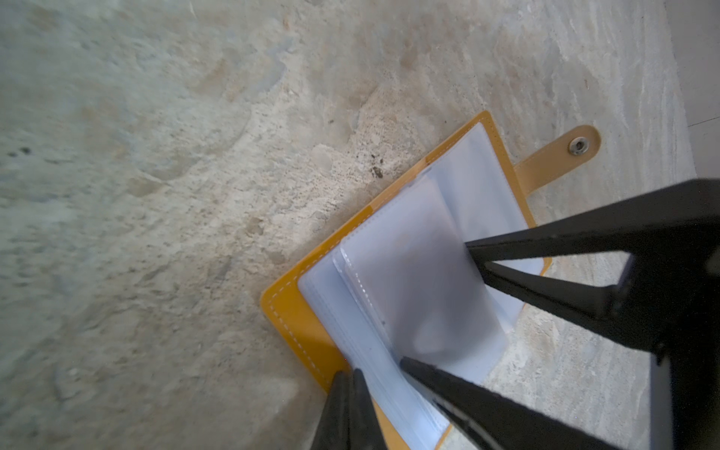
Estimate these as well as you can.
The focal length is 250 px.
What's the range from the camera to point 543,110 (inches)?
Depth: 7.7 in.
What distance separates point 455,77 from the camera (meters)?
I'd estimate 0.152 m.
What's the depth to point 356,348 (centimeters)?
I'd estimate 10.1 cm.
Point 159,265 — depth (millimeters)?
79 mm or so.
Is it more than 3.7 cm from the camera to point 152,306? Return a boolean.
true
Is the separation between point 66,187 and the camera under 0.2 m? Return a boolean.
true
